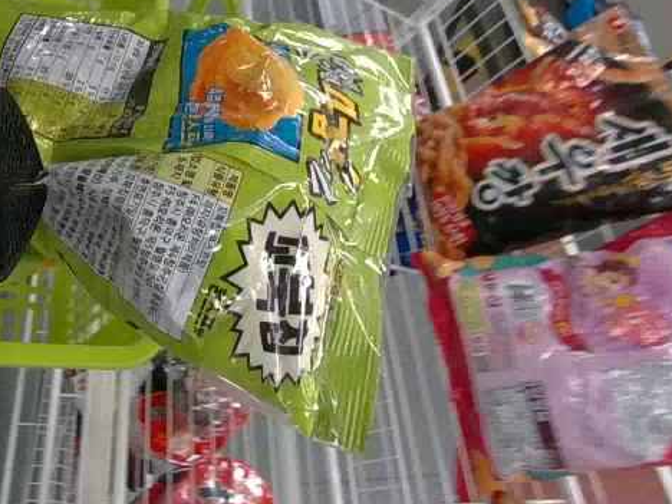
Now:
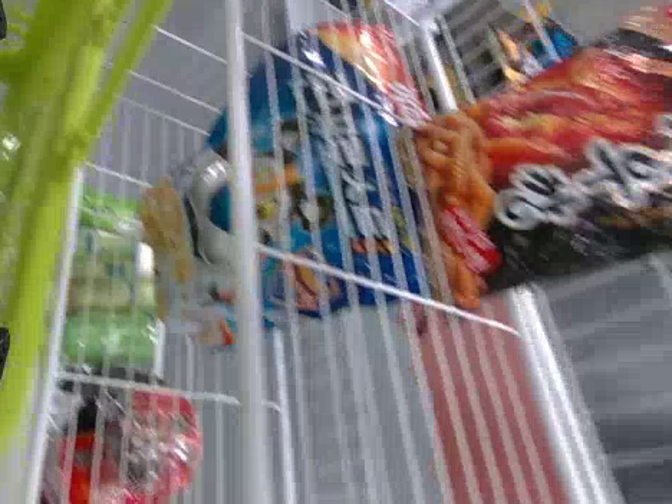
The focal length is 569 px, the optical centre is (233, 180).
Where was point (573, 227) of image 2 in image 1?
[530, 208]
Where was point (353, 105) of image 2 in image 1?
hidden
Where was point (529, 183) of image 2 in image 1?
[496, 173]
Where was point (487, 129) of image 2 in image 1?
[466, 129]
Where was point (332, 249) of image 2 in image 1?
hidden
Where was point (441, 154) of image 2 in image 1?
[430, 150]
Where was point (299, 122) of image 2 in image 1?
hidden
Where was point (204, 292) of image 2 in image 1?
hidden
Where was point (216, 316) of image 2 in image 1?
hidden
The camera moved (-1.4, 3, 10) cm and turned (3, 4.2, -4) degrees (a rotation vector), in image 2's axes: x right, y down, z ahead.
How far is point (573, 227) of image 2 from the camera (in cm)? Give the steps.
In image 1: (530, 208)
Lens distortion: small
Without the rotation = (530, 208) rotated by (-3, -4.2, 4) degrees = (477, 255)
Disparity in x = 477 - 573 = -96 px
Pixels from centre = 477 - 233 = 244 px
Depth = (focal length * move right - pixels from centre * move ahead) / disparity = (569 * (-1.4) - 244 * 10) / (-96) = (-796.6 - 2440) / (-96) = -3236.6 / (-96) = 33.7 cm
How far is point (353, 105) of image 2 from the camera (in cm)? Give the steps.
In image 1: hidden, so can't triangulate
Depth: about 49.7 cm
